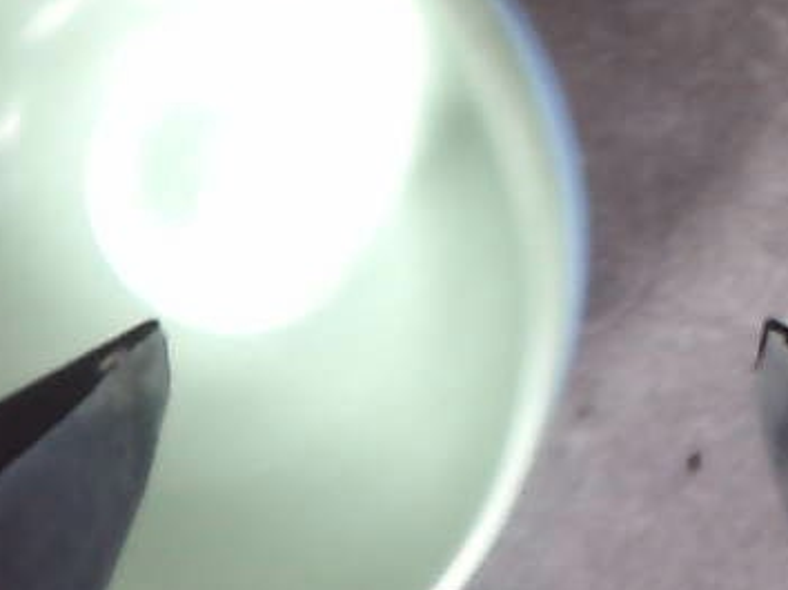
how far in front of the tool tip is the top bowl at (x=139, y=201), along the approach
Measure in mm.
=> 82 millimeters
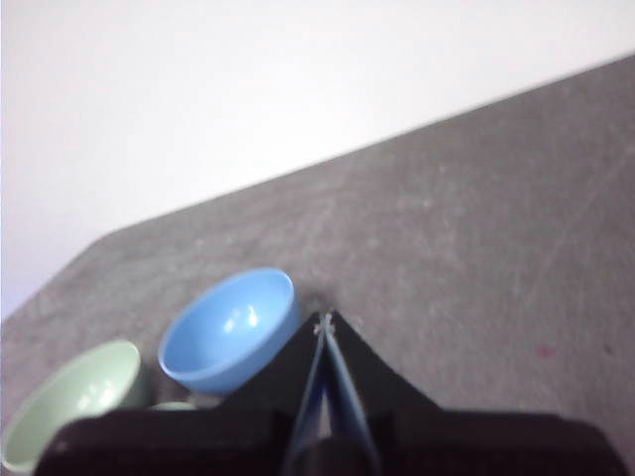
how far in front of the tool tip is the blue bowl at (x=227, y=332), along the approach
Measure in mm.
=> 281 millimeters
